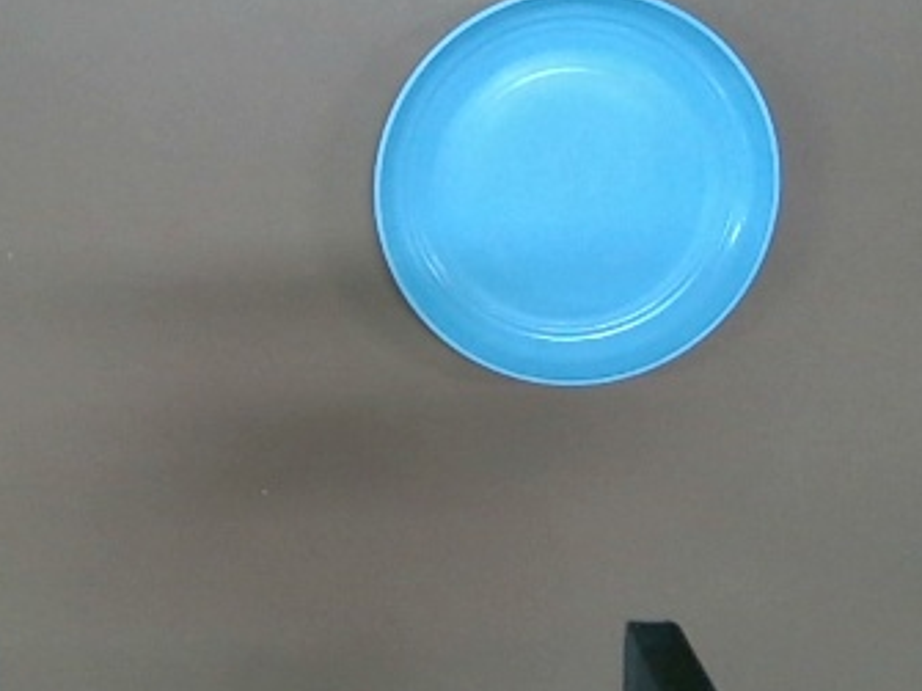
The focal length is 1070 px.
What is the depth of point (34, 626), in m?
0.590
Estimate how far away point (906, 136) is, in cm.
53.7
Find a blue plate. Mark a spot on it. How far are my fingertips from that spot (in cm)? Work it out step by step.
Where the fingertips would meet: pixel (313, 646), depth ~ 16.4 cm
Blue plate: pixel (576, 196), depth ~ 53.6 cm
Forward = object depth - fingertip depth = 53.6 - 16.4 = 37.2 cm
Right of the fingertips ~ 10.9 cm
Down from the fingertips ~ -8.6 cm
Total distance = sqrt(forward**2 + right**2 + down**2) = sqrt(37.2**2 + 10.9**2 + (-8.6)**2) = 39.7 cm
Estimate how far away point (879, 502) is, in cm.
57.3
